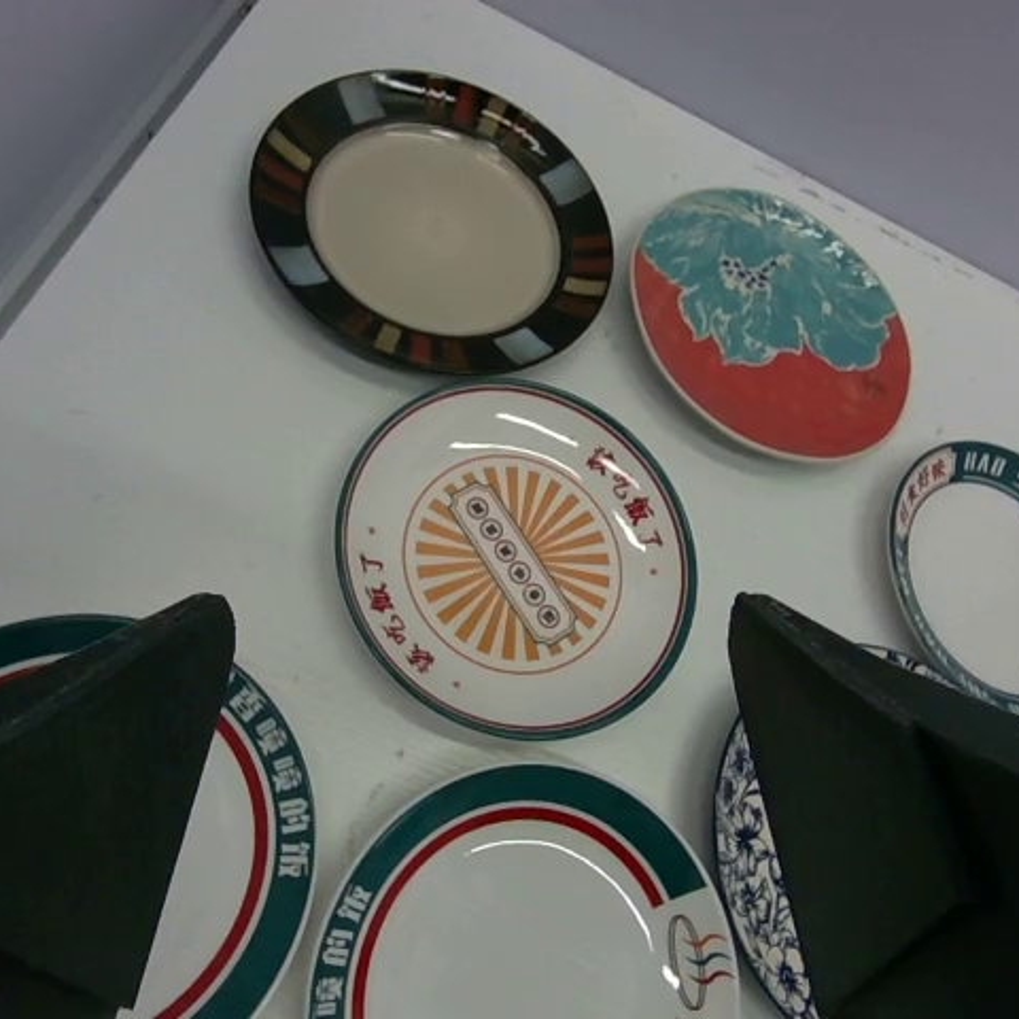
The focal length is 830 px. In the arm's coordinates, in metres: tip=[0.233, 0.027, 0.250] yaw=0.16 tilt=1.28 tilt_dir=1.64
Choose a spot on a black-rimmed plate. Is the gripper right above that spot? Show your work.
Black-rimmed plate: at (423, 213)
Spot straight below the gripper: (333, 761)
Offset right in the image ≈ 0.030 m
Offset up in the image ≈ 0.331 m
Image right, in the arm's axes = (cos(yaw), sin(yaw)) = (cos(0.16), sin(0.16)) = (0.987, 0.159)
Image up, in the arm's axes = (-sin(yaw), cos(yaw)) = (-0.159, 0.987)
Move = offset right * image right + offset up * image up = 0.030 * (0.987, 0.159) + 0.331 * (-0.159, 0.987) = (-0.023, 0.331) m
Goal = tip + move = (0.233, 0.027) + (-0.023, 0.331) = (0.210, 0.358) m
Distance to move = sqrt((-0.023)^2 + 0.331^2) = 0.332 m
Lined up (within 0.02 m)? 0.332 >= 0.02, so no
